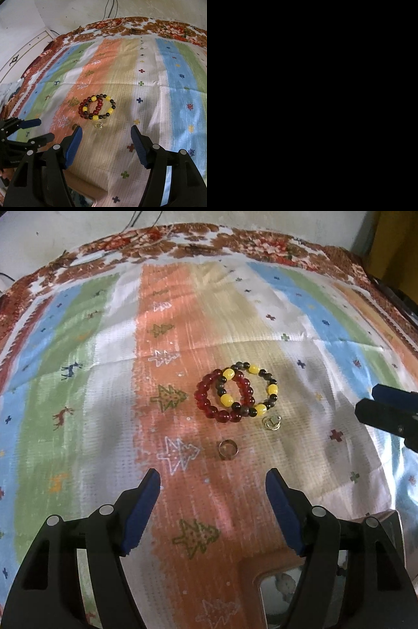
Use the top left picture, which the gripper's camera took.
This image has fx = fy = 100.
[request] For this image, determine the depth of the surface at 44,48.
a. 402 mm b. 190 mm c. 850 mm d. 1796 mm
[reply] c
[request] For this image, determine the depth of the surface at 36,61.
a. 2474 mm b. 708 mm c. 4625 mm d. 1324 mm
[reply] b
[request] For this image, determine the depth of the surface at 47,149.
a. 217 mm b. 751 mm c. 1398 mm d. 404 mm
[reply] a
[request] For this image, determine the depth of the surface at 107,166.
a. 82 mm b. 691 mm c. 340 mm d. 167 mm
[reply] d
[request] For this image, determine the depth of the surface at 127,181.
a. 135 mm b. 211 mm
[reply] a
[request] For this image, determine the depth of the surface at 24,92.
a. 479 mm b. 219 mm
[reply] a
